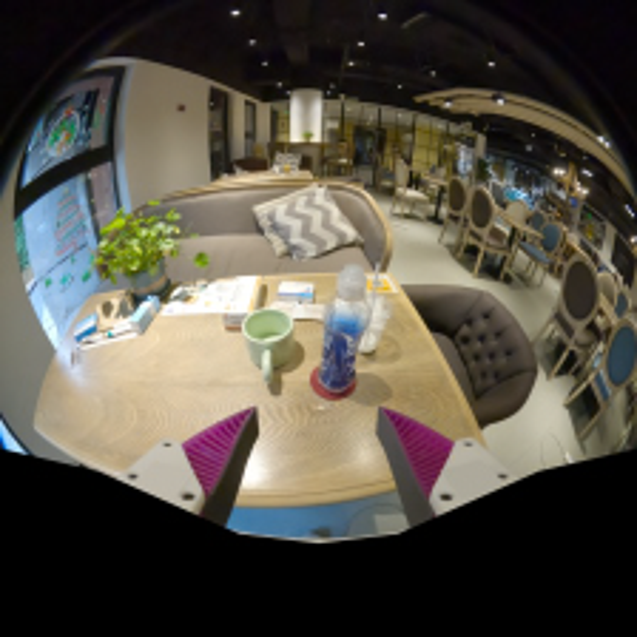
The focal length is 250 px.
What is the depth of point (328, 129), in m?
4.694
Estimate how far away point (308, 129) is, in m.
3.971
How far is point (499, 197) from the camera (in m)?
4.310
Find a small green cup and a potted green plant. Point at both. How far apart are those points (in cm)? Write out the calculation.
Small green cup: at (277, 328), depth ≈ 53.4 cm
Potted green plant: at (135, 245), depth ≈ 50.9 cm
Offset in the image plane ≈ 46.1 cm
Depth offset = 53.4 - 50.9 = 2.5 cm
Distance = sqrt(offset in the image plane^2 + depth offset^2) = sqrt(46.1^2 + 2.5^2) = 46.2 cm
